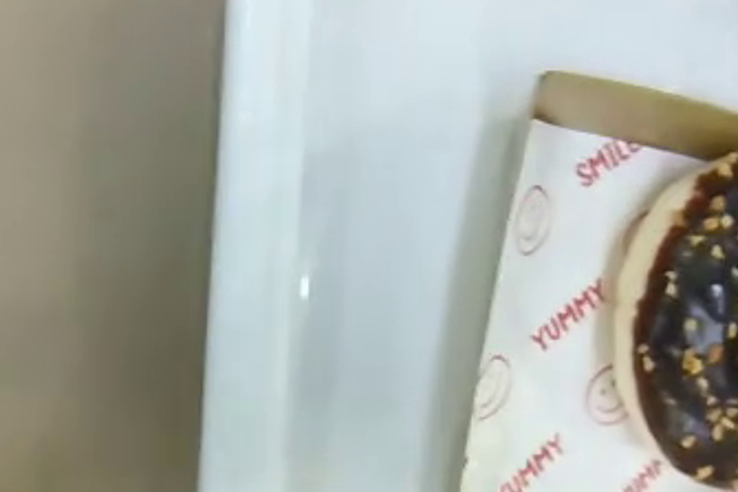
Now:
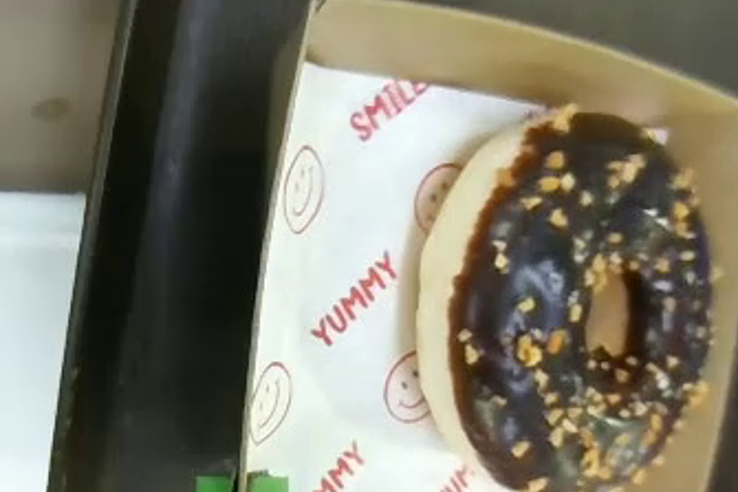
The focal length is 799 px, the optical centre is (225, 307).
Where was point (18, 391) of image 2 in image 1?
[585, 223]
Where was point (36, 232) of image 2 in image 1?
out of view
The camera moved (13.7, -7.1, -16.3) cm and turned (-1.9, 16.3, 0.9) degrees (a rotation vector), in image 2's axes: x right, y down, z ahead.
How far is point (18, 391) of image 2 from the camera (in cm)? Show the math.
In image 1: (585, 223)
Lens distortion: too large to triangulate
Depth by eye ≈ 37.9 cm
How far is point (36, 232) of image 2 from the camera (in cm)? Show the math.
In image 1: out of view, so can't triangulate
Depth by eye ≈ 34.8 cm
